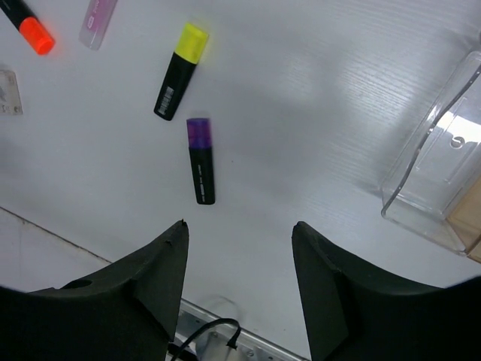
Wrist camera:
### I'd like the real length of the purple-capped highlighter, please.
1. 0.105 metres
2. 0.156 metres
1

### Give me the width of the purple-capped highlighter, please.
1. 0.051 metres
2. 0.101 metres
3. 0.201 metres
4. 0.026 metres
4

